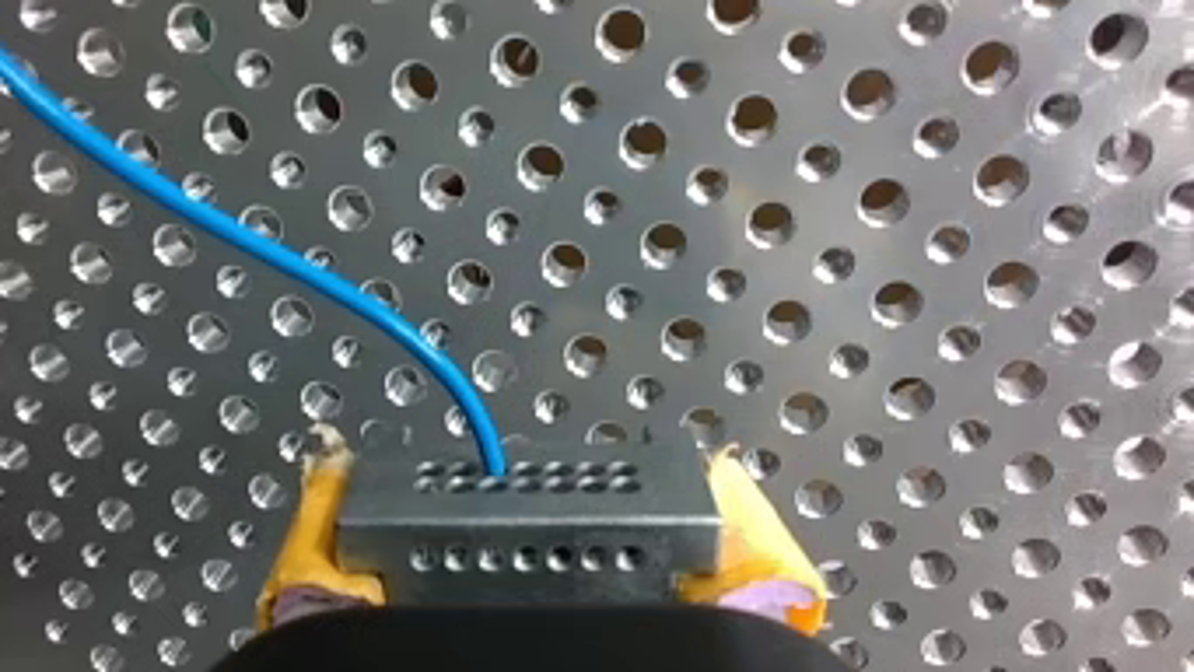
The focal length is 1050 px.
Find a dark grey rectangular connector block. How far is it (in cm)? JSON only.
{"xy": [579, 530], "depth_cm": 10.7}
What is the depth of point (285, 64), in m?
0.203
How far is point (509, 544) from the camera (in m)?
0.108
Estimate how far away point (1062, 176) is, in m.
0.188
